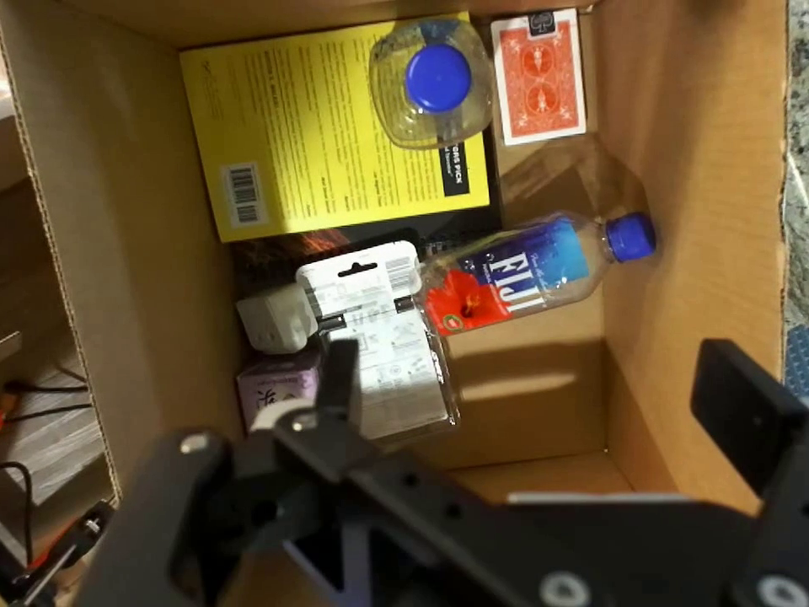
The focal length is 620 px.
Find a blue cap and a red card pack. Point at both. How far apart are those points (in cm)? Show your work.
Blue cap: pixel (436, 70), depth ≈ 28.2 cm
Red card pack: pixel (534, 39), depth ≈ 47.0 cm
Gap across the image ≈ 12.5 cm
Depth gap = 47.0 − 28.2 = 18.8 cm
Total distance = √(gap across the image² + depth gap²) = √(12.5² + 18.8²) = 22.6 cm
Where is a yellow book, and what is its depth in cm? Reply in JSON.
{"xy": [306, 167], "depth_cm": 46.1}
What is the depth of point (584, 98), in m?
0.490
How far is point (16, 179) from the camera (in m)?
1.278
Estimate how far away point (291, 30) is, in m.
0.428
